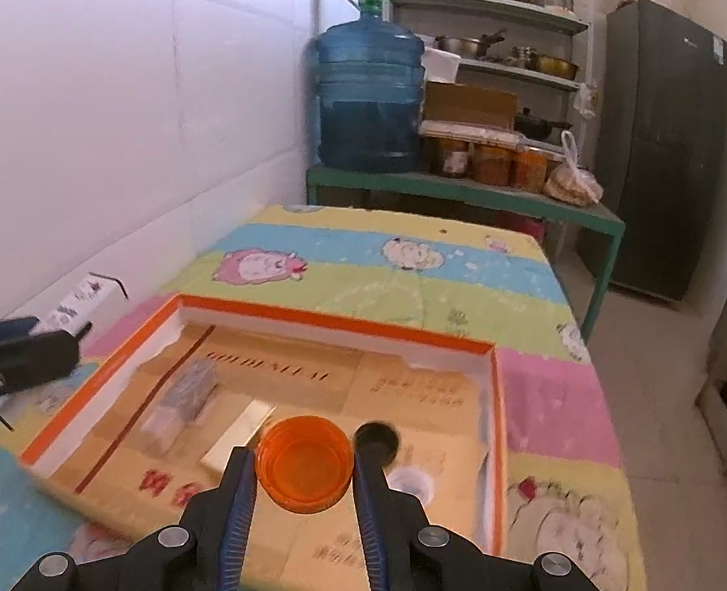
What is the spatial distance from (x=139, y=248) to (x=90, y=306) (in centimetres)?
32.9

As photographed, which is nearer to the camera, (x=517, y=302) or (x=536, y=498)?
(x=536, y=498)

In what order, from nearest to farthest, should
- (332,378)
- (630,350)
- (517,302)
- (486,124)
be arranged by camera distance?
(332,378)
(517,302)
(486,124)
(630,350)

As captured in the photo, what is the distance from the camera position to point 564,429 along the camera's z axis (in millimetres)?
291

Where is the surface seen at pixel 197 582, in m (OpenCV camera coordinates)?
(-0.029, 0.051, 0.055)

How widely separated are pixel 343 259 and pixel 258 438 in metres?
0.322

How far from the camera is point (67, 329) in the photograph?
130 mm

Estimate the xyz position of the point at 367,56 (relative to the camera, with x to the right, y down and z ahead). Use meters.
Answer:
(0.028, -0.573, 0.853)

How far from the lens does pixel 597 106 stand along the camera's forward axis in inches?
65.24

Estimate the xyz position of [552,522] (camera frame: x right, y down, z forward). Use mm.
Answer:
(130, 140, 216)

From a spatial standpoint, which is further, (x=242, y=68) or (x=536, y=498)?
(x=242, y=68)

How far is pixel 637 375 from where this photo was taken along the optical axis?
1225mm

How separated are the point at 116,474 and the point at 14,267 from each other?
0.204 metres

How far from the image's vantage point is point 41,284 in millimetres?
286

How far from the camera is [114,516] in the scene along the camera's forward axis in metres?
0.163

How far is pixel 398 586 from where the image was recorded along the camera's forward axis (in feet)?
0.194

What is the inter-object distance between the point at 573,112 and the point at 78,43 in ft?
6.858

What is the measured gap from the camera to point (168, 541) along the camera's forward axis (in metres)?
0.062

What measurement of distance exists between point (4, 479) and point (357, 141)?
38.29 inches

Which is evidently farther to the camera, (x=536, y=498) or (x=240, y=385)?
(x=240, y=385)

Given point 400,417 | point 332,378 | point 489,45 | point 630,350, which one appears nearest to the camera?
point 400,417

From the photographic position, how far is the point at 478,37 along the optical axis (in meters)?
1.819

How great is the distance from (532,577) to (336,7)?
135.1cm
